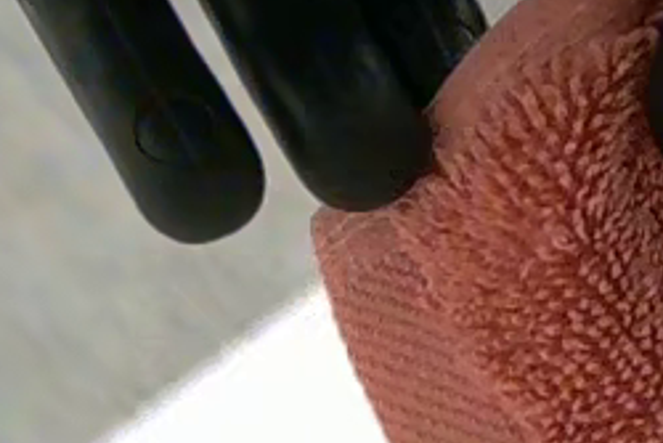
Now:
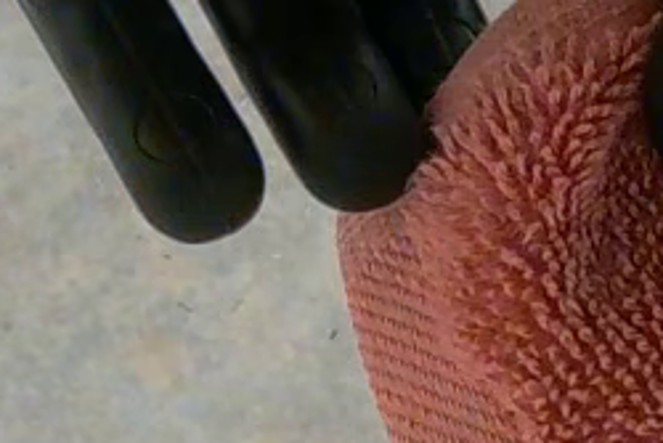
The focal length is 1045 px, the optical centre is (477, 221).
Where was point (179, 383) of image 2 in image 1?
[54, 241]
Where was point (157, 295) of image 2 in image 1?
[29, 153]
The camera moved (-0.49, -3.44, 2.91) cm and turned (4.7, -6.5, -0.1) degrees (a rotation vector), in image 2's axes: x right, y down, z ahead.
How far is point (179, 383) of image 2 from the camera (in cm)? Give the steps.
In image 1: (54, 241)
Lens distortion: small
Without the rotation = (54, 241) rotated by (-4.7, 6.5, 0.1) degrees = (185, 324)
Parallax in y = 324 - 383 = -59 px
Pixels from centre = 324 - 221 = 103 px
Depth = (focal length * move down - pixels from centre * move ahead) / parallax = (1045 * (-3.44) - 103 * 2.91) / (-59) = (-3594.8 - 299.73) / (-59) = -3894.53 / (-59) = 66.0 cm
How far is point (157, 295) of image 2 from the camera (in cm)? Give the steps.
In image 1: (29, 153)
Lens distortion: small
Without the rotation = (29, 153) rotated by (-4.7, 6.5, 0.1) degrees = (164, 239)
Parallax in y = 239 - 295 = -56 px
Pixels from centre = 239 - 221 = 18 px
Depth = (focal length * move down - pixels from centre * move ahead) / parallax = (1045 * (-3.44) - 18 * 2.91) / (-56) = (-3594.8 - 52.38) / (-56) = -3647.18 / (-56) = 65.1 cm
